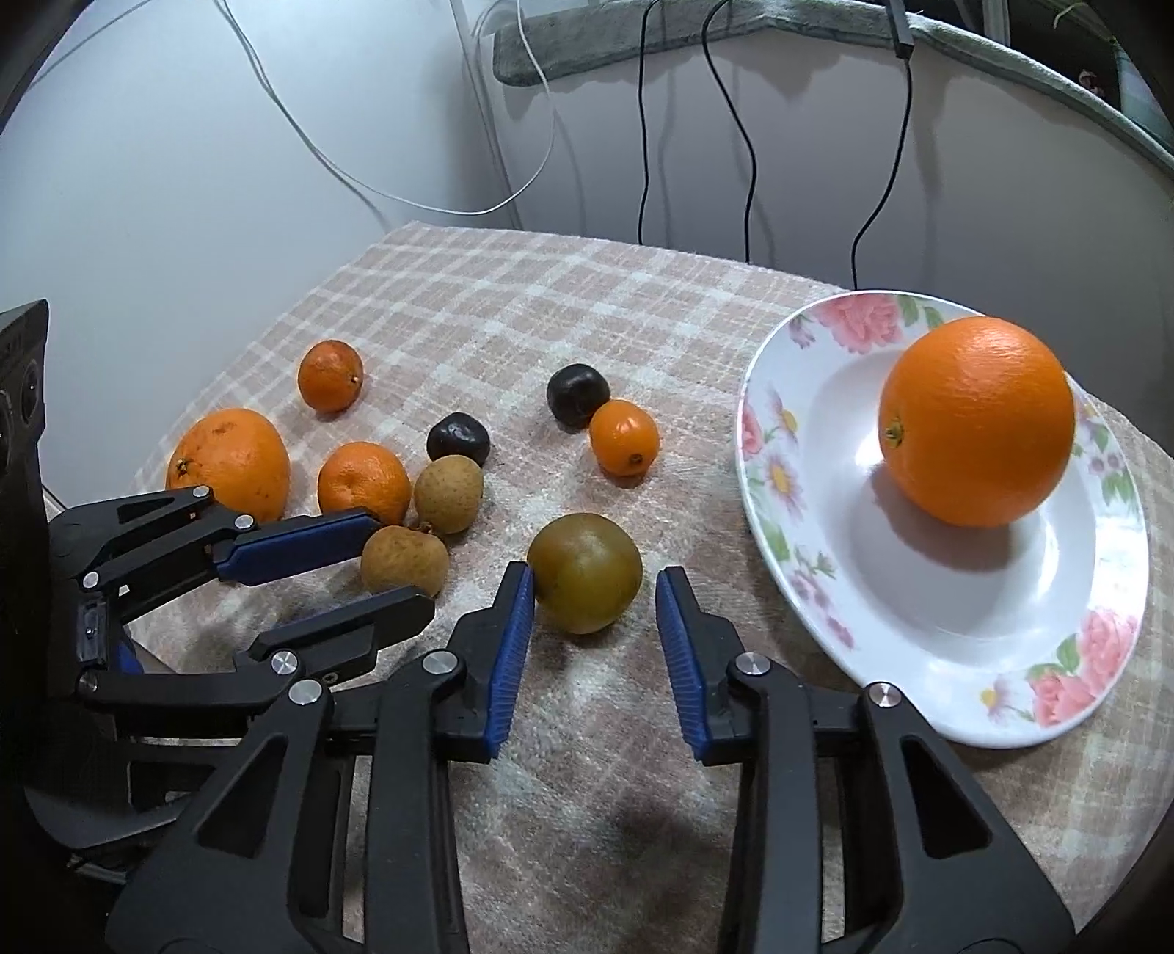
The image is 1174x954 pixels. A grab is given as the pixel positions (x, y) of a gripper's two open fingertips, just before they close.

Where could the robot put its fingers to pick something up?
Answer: [[565, 457], [687, 439]]

